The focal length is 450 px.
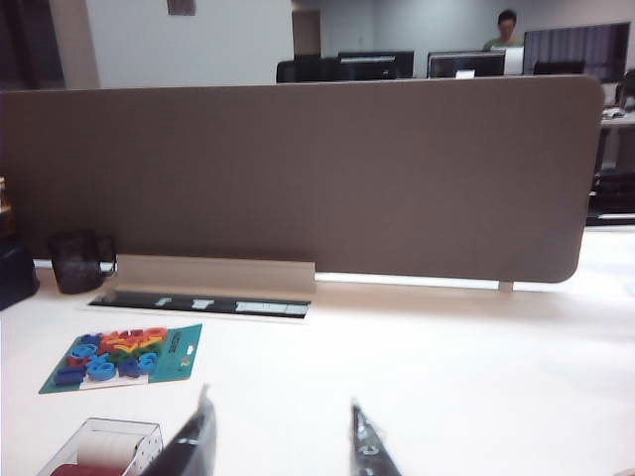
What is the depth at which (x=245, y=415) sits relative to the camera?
494 mm

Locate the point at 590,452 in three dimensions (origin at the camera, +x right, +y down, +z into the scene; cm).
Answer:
(25.5, 20.6, 43.0)

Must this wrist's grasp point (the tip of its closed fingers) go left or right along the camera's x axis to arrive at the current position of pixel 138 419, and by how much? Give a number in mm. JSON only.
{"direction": "left", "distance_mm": 192}

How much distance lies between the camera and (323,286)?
2.601 feet

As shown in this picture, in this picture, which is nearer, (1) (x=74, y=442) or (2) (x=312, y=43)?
(1) (x=74, y=442)

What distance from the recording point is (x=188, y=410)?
504 millimetres

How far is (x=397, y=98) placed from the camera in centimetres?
66.9

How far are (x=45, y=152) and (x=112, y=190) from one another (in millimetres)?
135

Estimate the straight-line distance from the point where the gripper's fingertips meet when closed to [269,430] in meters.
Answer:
0.412

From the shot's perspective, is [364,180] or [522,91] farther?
[364,180]

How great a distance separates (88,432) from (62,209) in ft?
1.796

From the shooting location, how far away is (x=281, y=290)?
0.772 m

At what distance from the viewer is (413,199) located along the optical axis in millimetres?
718

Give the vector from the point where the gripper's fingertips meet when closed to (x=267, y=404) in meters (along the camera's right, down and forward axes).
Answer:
(-0.054, 0.151, 0.413)

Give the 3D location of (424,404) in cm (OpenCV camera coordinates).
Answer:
(11.2, 18.5, 50.1)

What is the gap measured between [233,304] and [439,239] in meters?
0.352

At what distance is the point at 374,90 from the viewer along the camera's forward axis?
67.0 cm

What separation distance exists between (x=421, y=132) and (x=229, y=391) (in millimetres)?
450

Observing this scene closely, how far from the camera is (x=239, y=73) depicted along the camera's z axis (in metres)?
2.302

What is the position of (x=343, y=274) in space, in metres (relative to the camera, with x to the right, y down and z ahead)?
(0.036, 0.066, 0.788)

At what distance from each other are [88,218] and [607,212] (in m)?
1.121

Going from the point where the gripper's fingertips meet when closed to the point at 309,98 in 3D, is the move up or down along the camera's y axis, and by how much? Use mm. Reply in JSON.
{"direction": "up", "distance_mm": 248}

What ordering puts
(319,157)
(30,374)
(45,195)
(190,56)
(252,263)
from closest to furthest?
(30,374) < (319,157) < (252,263) < (45,195) < (190,56)

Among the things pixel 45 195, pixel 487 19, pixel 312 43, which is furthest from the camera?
pixel 312 43

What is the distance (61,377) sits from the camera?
1.820ft

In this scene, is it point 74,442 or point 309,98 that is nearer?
point 74,442

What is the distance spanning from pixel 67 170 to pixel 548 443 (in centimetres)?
82.9
